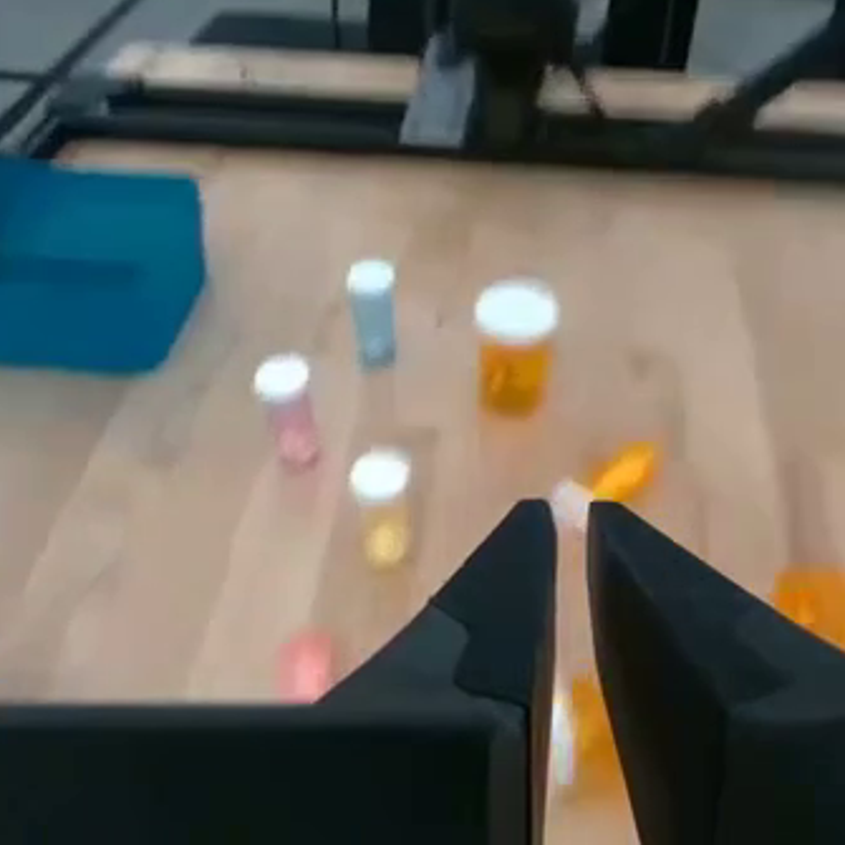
1. Sweeping the small pinkish bottle at x=281, y=374 closer to the white cap at x=518, y=306: fingers go on which side of the small pinkish bottle at x=281, y=374, left or right, in the camera view?
left
2. Which edge of the photo, left or right, is the small pinkish bottle at x=281, y=374 farther from?
right
